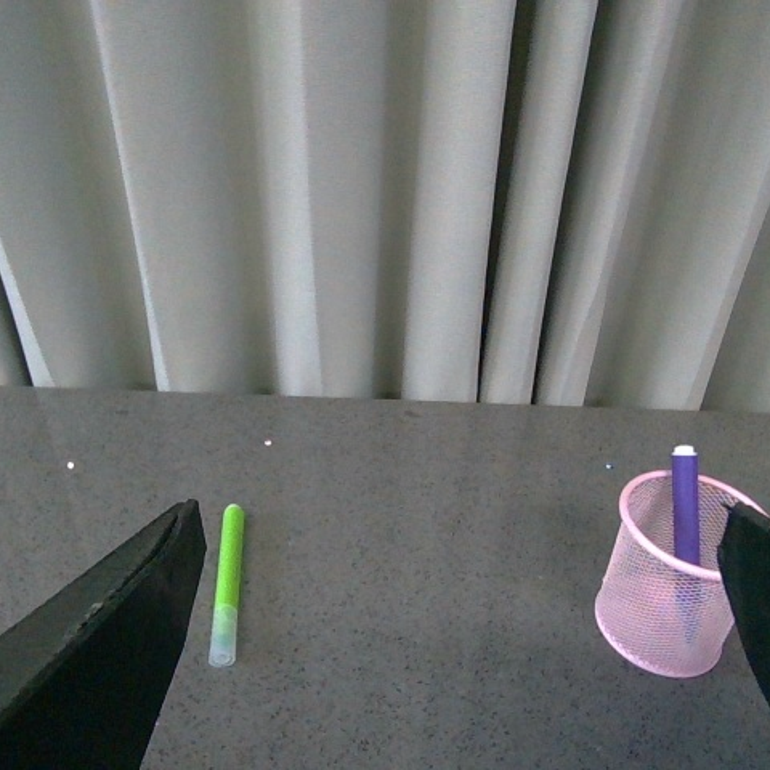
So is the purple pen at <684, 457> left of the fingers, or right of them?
Right.

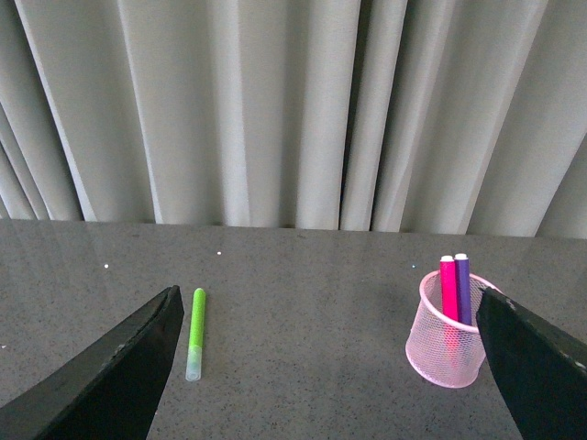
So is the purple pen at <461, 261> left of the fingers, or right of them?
Right.

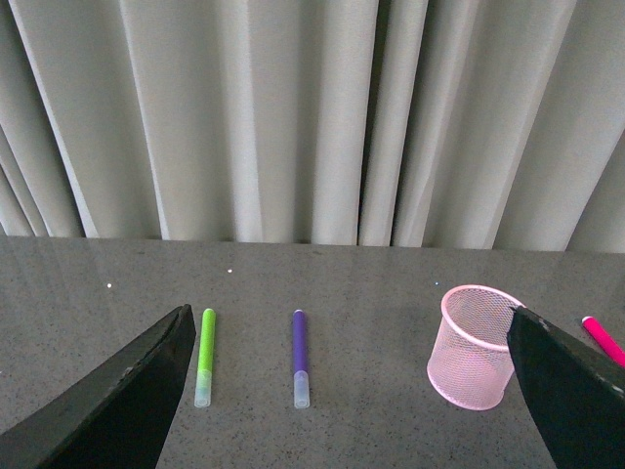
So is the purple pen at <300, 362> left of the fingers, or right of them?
Left.

